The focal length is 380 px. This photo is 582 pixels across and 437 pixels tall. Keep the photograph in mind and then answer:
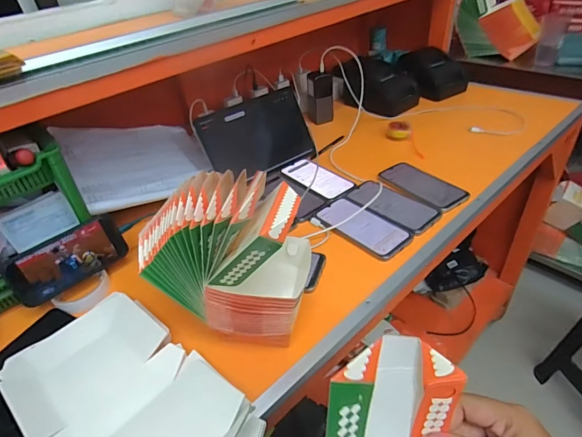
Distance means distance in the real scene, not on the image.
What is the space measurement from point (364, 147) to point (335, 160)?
0.085 meters

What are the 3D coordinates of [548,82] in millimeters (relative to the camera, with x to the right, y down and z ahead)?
(845, -447, 1261)

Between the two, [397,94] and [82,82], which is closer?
[82,82]

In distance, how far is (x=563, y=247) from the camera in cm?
143.8

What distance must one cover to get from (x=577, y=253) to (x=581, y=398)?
0.540 meters

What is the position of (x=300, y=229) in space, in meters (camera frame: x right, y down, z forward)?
(0.017, 0.020, 0.695)

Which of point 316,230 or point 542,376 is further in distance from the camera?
point 542,376

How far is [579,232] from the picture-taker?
1.382m

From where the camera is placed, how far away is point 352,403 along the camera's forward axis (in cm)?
28.8

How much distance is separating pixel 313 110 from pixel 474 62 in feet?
2.468

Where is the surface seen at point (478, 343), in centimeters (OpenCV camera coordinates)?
(72.4, 47.9, 148.4)

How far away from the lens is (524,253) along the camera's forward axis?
129.4cm

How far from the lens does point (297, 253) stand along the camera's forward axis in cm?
52.4

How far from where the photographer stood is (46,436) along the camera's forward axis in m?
0.404

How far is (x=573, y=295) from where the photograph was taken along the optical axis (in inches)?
57.96

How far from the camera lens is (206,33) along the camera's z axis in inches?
25.14

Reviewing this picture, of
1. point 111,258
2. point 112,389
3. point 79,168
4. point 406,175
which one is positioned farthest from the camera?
point 406,175

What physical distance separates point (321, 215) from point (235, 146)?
0.254 metres

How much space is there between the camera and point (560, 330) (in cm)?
146.8

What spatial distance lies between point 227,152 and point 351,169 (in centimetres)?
26.9

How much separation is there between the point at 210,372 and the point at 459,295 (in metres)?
1.065

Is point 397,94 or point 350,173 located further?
point 397,94

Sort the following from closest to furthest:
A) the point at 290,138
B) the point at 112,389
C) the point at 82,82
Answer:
the point at 112,389
the point at 82,82
the point at 290,138
